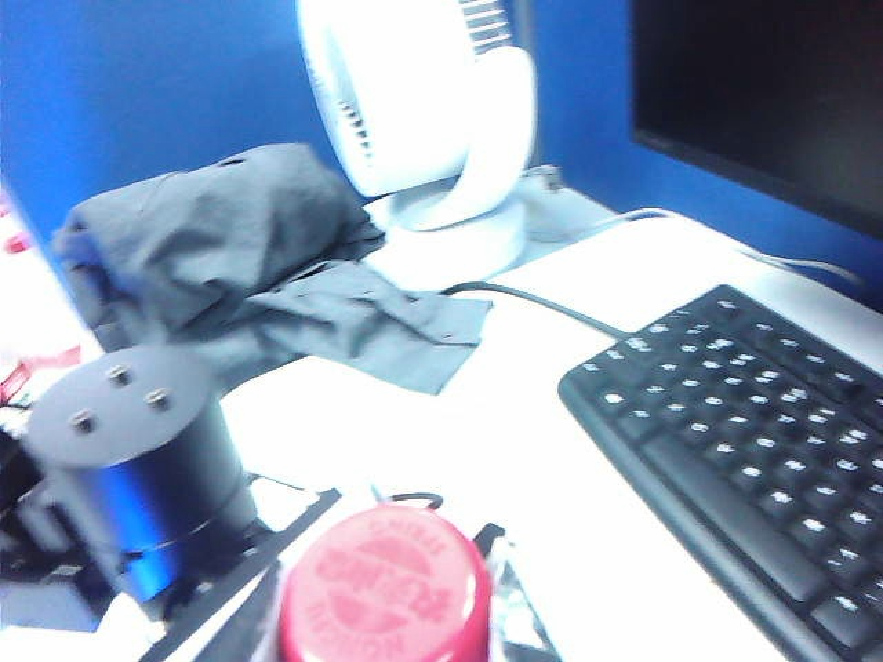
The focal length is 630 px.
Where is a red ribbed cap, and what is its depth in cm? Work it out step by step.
Pixel: (391, 586)
Edge pixels: (287, 583), (490, 583)
Apparent size = 490 − 287 = 203 px
True size ≈ 2.7 cm
Distance from the camera = focal length × true size ÷ apparent size = 630 × 2.7 ÷ 203 = 8.4 cm
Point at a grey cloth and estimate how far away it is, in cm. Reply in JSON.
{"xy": [225, 261], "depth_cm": 49.2}
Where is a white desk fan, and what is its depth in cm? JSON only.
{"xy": [424, 88], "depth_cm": 49.8}
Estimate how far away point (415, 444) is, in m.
0.415
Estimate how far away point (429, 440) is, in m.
0.417
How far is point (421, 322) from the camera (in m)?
0.491
